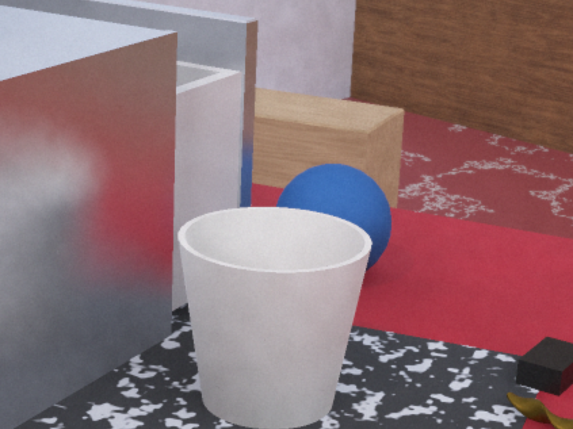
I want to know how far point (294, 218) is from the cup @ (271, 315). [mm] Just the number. 81
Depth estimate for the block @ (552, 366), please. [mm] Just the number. 673
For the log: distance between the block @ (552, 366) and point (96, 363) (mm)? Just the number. 216
